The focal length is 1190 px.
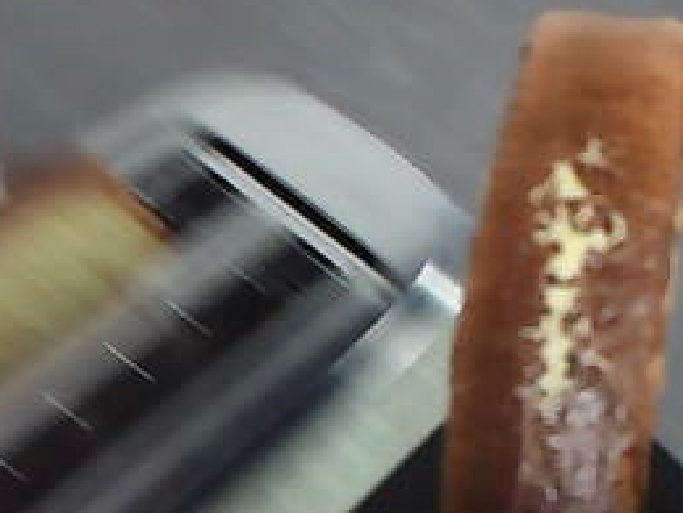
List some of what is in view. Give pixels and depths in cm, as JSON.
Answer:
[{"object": "bread", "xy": [571, 274], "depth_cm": 8.7}, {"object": "cream toaster", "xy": [72, 406], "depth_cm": 42.2}]

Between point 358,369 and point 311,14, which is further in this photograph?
point 311,14

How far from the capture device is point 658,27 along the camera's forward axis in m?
0.10

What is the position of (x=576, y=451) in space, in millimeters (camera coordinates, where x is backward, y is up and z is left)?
(-87, -14, -17)

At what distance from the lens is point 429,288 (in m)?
0.43

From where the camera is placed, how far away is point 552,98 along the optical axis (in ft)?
0.30

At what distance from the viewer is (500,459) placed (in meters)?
0.09

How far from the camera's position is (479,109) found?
0.72m

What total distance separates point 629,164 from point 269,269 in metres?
0.36

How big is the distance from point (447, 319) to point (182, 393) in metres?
0.10

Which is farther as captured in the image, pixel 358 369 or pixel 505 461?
pixel 358 369

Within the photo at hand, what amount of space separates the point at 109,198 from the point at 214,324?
57 mm

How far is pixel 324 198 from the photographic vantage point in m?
0.45

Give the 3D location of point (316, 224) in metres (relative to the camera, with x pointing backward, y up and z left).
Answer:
(-0.450, 0.012, 0.009)

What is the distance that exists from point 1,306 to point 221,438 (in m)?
0.09

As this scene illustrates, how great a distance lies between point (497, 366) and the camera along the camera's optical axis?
0.09 m

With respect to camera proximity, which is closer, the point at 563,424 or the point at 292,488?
the point at 563,424

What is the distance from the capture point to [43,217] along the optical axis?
41.8 centimetres
